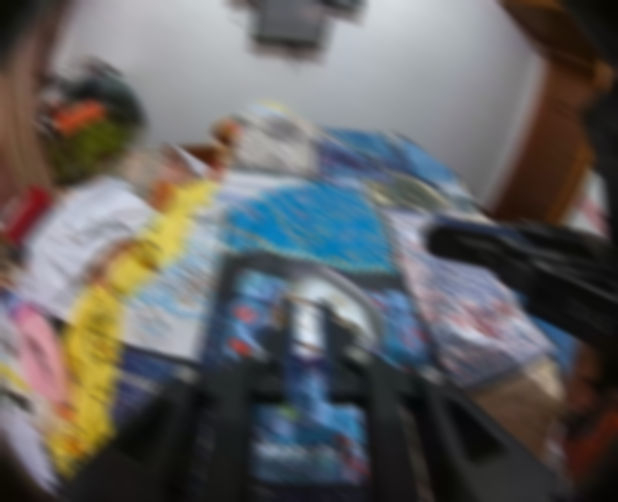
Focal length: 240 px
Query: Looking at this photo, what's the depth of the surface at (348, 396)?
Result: Its depth is about 0.064 meters.
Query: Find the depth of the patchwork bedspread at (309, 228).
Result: Maybe 0.311 meters.
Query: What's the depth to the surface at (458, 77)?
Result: Roughly 1.077 meters from the viewpoint.
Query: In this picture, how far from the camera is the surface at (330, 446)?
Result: 0.125 meters from the camera.
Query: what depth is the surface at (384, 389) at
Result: Close to 0.060 meters.
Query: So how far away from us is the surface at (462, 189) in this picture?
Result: 0.675 meters.
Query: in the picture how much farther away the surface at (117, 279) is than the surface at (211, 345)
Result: by 0.153 meters
